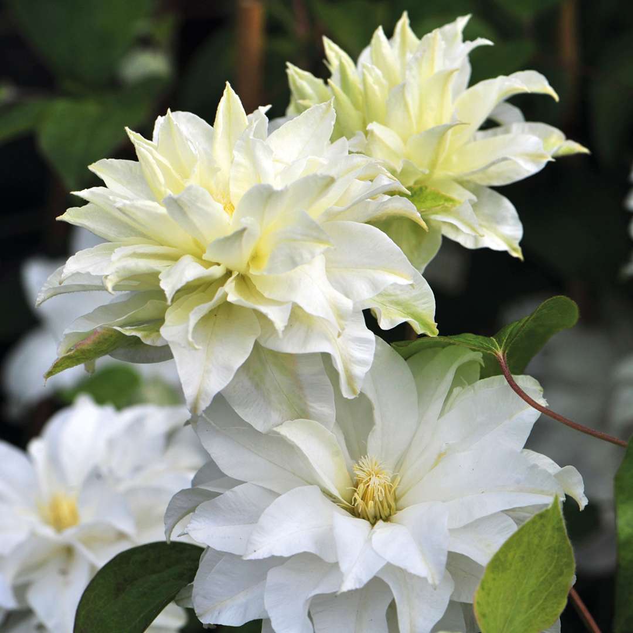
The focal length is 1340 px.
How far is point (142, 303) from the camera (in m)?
0.45
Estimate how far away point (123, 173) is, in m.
0.46
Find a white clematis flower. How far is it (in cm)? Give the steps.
Pixel: (242, 248)
Edge pixels: (71, 258), (403, 255)
Size in pixels = √((403 − 71)² + (258 − 255)²) = 332 px
Real size ≈ 10.8 cm
Depth = focal length × real size / size in pixels = 1340 × 10.8 / 332 = 43.6 cm
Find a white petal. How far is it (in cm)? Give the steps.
Pixel: (483, 484)
Edge pixels: (398, 499), (553, 477)
Size in pixels = √((553 − 398)² + (499 − 477)²) = 157 px
Real size ≈ 5.1 cm
Depth = focal length × real size / size in pixels = 1340 × 5.1 / 157 = 43.5 cm
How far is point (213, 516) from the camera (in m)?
0.45
